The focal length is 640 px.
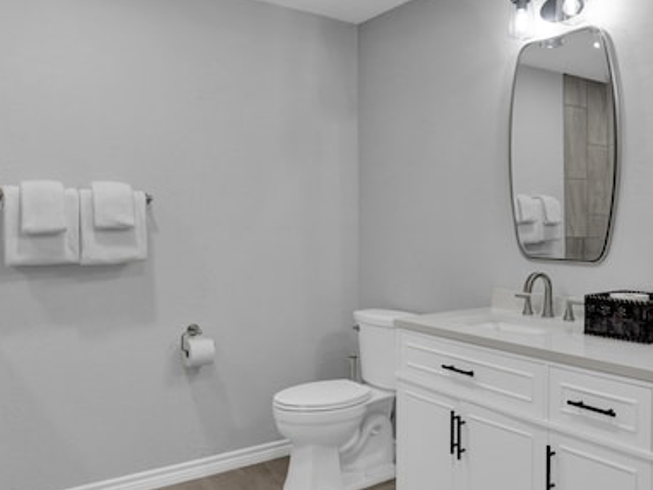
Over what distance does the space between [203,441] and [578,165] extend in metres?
2.27

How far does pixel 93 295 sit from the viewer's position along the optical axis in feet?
10.0

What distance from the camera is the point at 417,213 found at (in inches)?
132

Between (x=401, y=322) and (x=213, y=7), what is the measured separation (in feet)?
6.32

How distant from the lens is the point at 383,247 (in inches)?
142

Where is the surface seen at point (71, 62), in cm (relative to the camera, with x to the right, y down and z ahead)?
(-114, -83, 297)

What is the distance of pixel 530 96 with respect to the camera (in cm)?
264

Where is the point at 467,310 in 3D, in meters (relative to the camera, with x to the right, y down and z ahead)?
(0.64, 0.30, 2.83)

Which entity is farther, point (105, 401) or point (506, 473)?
point (105, 401)

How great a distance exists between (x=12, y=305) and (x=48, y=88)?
0.96m

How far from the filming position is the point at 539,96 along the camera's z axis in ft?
8.55

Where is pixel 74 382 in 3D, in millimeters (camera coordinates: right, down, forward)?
(-1117, 613, 3035)

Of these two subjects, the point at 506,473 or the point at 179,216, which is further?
the point at 179,216

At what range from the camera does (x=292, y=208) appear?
359 cm

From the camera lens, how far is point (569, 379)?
187 centimetres

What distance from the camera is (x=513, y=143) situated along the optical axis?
9.04 feet

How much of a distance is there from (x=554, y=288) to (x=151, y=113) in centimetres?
205

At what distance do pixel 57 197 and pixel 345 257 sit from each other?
5.24 feet

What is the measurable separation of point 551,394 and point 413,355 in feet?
2.21

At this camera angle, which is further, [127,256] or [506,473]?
[127,256]

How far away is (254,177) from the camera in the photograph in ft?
11.4
